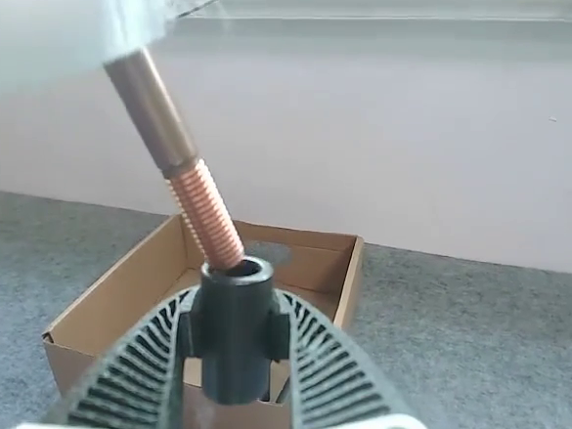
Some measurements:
Operator: I need to know: is the open box at (331, 257) over 62 centimeters from the camera? Reply YES or NO.
Robot: NO
Operator: What's the camera depth reading for pixel (307, 285), in cm? No need to be exact.
Robot: 44
Operator: Camera distance of pixel (74, 414), in cm? No need to be exact.
Robot: 8
